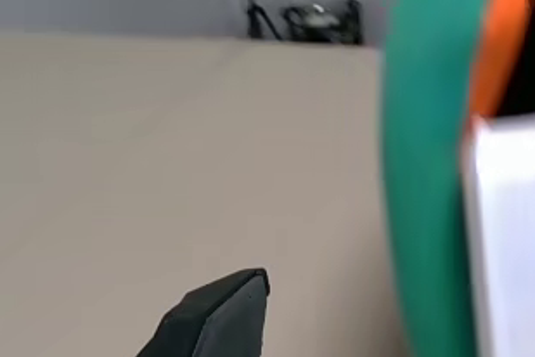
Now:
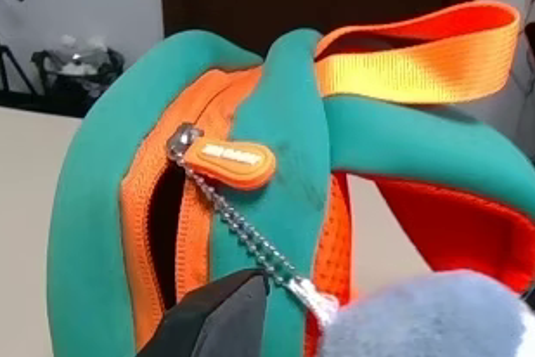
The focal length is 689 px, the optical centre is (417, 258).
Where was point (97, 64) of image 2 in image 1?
[339, 14]
